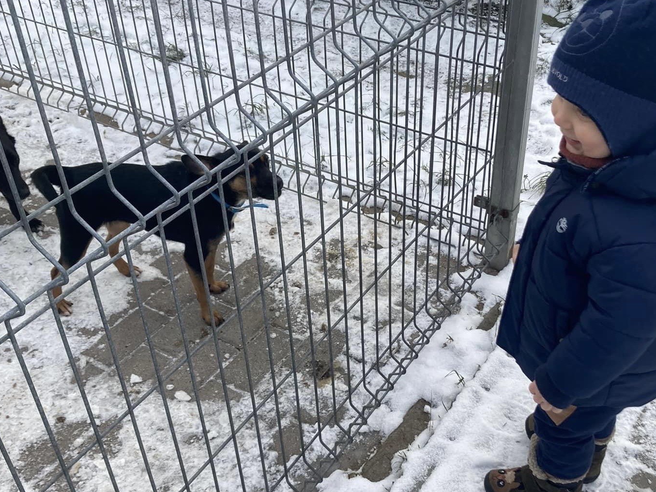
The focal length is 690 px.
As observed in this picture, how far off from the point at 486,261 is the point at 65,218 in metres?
2.32

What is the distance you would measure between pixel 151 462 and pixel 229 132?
2.78m

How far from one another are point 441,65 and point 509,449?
3969 millimetres

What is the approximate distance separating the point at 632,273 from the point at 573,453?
958mm

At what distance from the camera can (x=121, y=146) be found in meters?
5.24

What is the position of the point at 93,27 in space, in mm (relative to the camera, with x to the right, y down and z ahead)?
(-2334, -2179, 6873)

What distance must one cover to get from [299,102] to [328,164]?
797 millimetres

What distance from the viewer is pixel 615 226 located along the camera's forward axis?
189 cm

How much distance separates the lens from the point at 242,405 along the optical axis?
3.33 metres

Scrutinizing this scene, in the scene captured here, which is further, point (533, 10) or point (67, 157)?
point (67, 157)

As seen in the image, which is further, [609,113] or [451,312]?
[451,312]

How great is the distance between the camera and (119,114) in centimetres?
562

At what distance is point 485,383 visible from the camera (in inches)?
131

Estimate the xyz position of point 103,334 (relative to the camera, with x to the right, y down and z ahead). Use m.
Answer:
(-1.21, 0.48, 3.75)

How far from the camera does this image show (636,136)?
183 centimetres

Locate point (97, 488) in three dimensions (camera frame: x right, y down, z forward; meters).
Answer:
(-0.99, 1.04, 2.99)

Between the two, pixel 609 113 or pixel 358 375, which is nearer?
pixel 609 113

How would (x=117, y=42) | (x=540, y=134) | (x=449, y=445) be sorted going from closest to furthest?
(x=117, y=42)
(x=449, y=445)
(x=540, y=134)

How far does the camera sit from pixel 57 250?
436 cm

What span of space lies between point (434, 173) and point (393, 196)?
51 cm

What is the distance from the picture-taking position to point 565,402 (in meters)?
2.16

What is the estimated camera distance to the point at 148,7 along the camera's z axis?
7.32 meters

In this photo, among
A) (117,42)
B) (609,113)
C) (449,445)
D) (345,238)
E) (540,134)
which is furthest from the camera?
(540,134)
